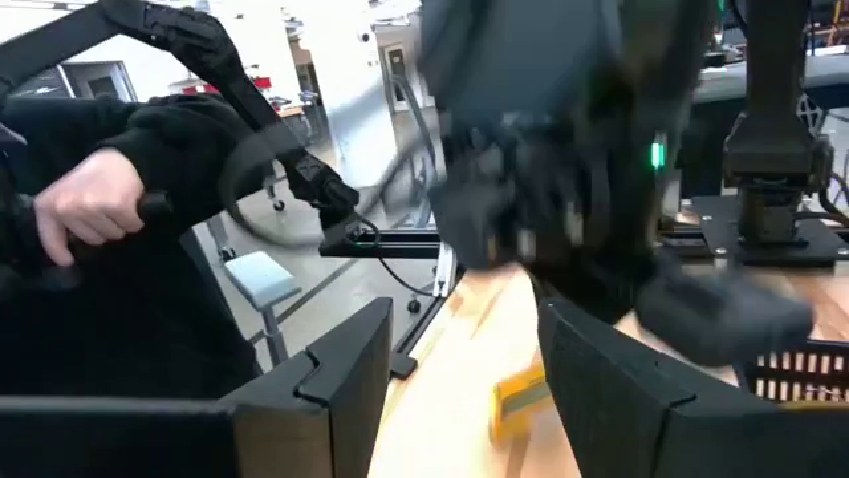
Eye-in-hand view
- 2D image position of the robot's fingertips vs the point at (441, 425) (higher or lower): higher
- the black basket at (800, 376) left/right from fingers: 252 millimeters to the right
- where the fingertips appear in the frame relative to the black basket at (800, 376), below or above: above
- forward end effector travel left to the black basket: 151 millimeters
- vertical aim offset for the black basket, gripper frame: 139 millimeters down
